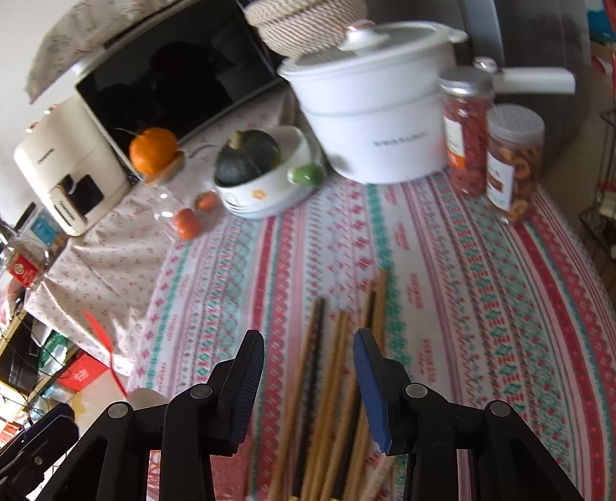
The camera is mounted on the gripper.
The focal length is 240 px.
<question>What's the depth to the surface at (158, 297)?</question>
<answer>41.1cm</answer>
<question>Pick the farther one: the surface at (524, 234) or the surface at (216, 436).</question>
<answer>the surface at (524, 234)</answer>
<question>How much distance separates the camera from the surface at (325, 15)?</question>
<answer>26.1cm</answer>
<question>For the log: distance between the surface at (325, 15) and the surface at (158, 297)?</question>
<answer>47.7cm</answer>
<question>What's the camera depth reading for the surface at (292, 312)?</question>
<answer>30.6cm</answer>
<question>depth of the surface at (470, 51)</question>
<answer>35.7cm</answer>
